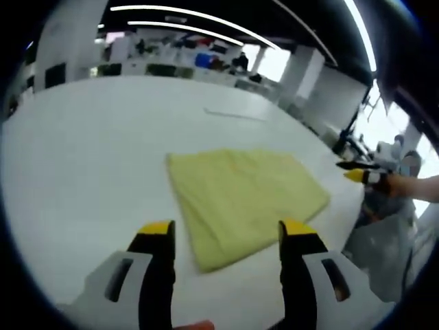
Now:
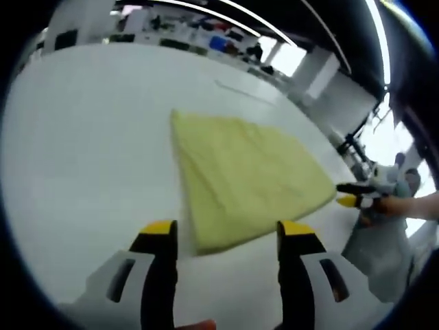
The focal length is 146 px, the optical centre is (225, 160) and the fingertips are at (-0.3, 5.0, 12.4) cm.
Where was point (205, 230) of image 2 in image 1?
[204, 254]
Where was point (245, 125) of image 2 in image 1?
[235, 155]
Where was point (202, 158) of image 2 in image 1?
[198, 199]
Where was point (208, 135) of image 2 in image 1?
[202, 174]
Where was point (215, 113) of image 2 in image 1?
[206, 148]
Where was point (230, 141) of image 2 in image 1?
[222, 177]
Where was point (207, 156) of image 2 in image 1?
[202, 196]
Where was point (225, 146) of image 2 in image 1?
[218, 182]
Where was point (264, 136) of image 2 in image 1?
[256, 161]
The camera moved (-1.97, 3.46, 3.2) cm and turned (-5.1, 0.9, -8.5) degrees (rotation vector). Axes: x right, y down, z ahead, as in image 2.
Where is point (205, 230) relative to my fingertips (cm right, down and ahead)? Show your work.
In image 1: (204, 254)
Lens distortion: too large to triangulate
Depth: about 12.7 cm
Right of the camera: about -1.9 cm
Down from the camera: about 6.7 cm
From the fingertips = (right, down, depth) - fingertips = (-1.9, 6.7, 12.7) - (-0.3, 5.0, 12.4) = (-1.6, 1.7, 0.3) cm
Between the fingers? maybe
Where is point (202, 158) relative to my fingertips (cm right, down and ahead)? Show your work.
In image 1: (198, 199)
Lens distortion: small
With the camera's turn undone = (198, 199) rotated by (5.1, -0.9, 8.5) degrees = (192, 181)
Disparity in y = 181 - 158 = 23 px
Pixels from centre = 181 - 160 = 21 px
Depth = (focal length * move down - pixels from centre * move ahead) / disparity = (146 * 3.46 - 21 * 3.2) / 23 = (505.16 - 67.2) / 23 = 437.96 / 23 = 19.0 cm
Right of the camera = (x - centre x) * depth / focal length = (202 - 225) * 19.0 / 146 = -3.0 cm
Down from the camera = (y - centre y) * depth / focal length = (158 - 160) * 19.0 / 146 = -0.3 cm
From the fingertips = (right, down, depth) - fingertips = (-3.0, -0.3, 19.0) - (-0.3, 5.0, 12.4) = (-2.7, -5.3, 6.6) cm
Between the fingers? no
